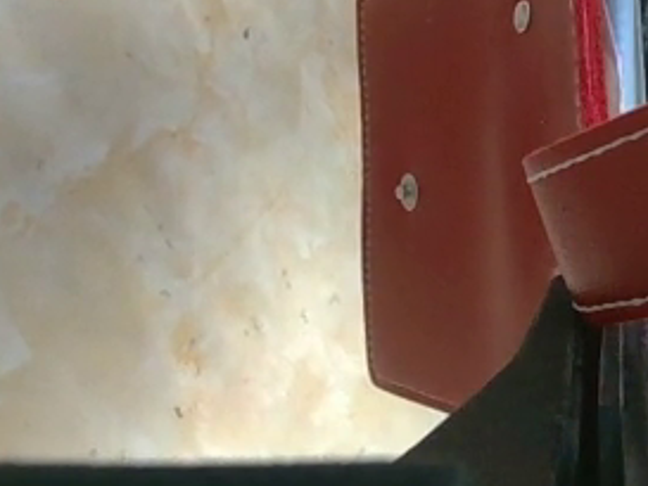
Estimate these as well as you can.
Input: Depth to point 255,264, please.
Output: About 33.0 cm.
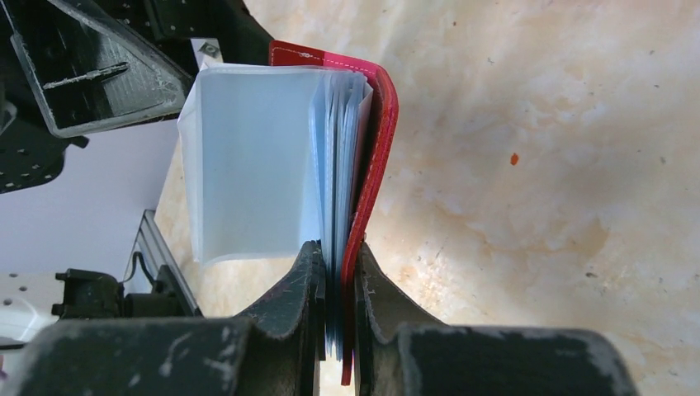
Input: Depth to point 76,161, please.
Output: About 63.3 cm.
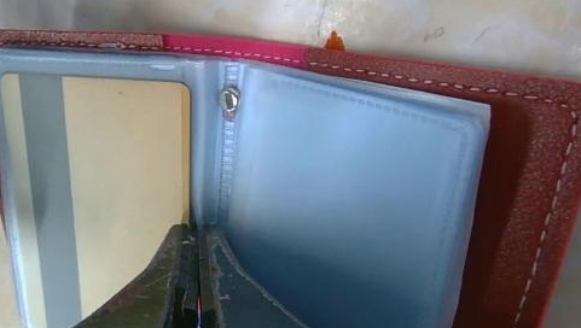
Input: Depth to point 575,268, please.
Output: About 10.1 cm.
